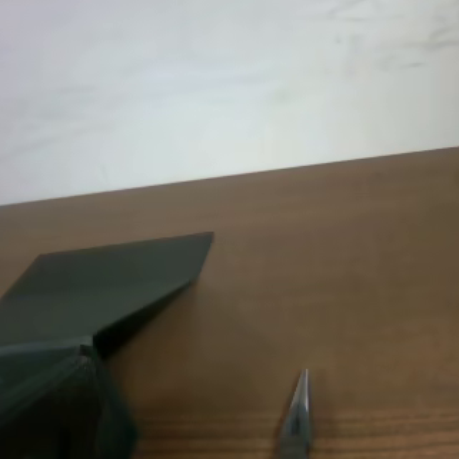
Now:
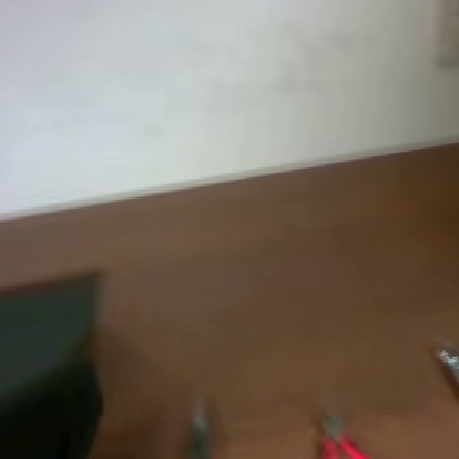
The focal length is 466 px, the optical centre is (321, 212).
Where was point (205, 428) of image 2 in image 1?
[307, 407]
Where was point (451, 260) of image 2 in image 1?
out of view
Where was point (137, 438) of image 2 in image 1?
[221, 409]
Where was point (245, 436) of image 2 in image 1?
[360, 429]
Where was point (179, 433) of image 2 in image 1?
[272, 412]
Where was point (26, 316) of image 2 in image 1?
[126, 270]
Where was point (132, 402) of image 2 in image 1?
[220, 367]
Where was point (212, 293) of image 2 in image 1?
[328, 262]
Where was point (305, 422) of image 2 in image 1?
[448, 423]
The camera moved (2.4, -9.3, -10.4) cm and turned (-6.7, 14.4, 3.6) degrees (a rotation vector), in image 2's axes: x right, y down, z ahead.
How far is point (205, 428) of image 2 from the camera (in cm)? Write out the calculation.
Same point in image 1: (307, 407)
Lens distortion: small
With the camera's turn undone = (307, 407) rotated by (6.7, -14.4, -3.6) degrees = (200, 355)
Disparity in y = 355 - 428 = -73 px
Pixels from centre = 355 - 212 = 143 px
Depth = (focal length * move down - pixels from centre * move ahead) / disparity = (466 * (-9.3) - 143 * (-10.4)) / (-73) = (-4333.8 - (-1487.2)) / (-73) = -2846.6 / (-73) = 39.0 cm
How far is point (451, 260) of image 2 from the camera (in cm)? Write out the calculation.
Same point in image 1: out of view, so can't triangulate
Depth by eye: about 54.2 cm
